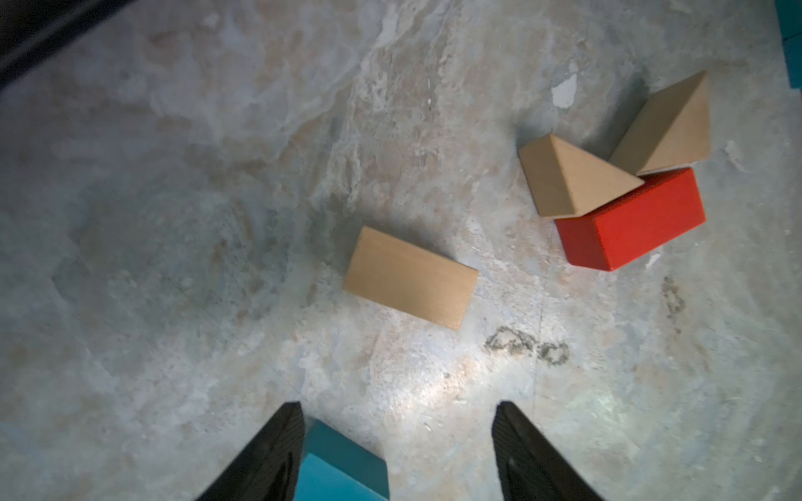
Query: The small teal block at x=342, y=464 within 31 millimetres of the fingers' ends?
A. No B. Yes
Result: A.
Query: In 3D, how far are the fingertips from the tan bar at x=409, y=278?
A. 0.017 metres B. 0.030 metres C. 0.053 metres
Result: C.
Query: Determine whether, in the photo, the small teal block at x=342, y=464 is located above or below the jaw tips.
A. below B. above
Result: A.
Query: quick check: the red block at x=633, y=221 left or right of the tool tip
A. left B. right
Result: B.
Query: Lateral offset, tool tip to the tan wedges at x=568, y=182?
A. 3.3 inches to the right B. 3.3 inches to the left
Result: A.
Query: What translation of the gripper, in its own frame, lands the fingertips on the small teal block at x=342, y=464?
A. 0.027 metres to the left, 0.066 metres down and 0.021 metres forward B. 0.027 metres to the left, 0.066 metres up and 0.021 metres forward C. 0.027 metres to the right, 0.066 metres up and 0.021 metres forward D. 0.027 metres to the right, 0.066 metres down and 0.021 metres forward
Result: A.
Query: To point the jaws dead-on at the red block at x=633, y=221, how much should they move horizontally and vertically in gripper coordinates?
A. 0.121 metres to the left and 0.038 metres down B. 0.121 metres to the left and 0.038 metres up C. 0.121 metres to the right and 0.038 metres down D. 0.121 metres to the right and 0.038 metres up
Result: D.
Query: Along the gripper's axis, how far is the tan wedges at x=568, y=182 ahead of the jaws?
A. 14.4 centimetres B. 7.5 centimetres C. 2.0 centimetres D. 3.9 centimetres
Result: B.
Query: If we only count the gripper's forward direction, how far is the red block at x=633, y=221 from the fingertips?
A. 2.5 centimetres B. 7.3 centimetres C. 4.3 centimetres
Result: B.
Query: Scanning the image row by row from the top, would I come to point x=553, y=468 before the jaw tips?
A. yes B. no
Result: B.
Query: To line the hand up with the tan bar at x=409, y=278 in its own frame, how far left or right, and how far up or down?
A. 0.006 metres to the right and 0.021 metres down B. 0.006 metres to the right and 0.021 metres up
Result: B.
